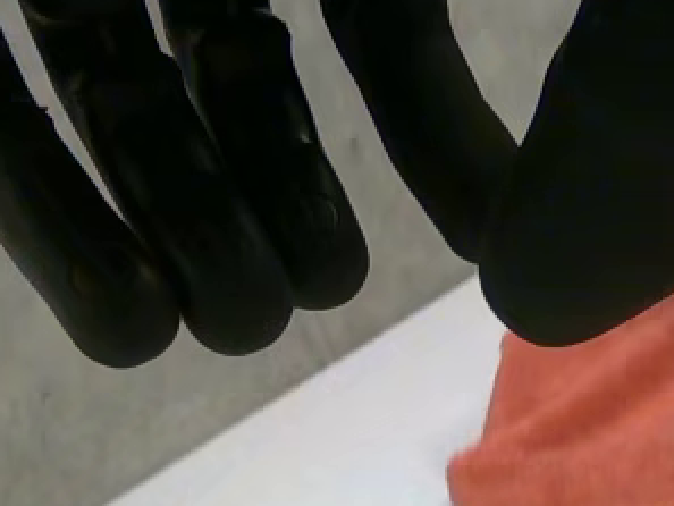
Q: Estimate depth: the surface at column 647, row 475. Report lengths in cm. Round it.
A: 36cm
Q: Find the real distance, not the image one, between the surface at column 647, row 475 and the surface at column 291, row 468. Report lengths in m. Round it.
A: 0.26m
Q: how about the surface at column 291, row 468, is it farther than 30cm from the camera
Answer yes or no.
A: yes
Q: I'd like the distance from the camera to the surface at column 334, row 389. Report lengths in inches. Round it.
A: 26in
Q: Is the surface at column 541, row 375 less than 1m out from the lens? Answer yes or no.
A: yes
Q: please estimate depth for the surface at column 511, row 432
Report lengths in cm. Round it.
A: 43cm
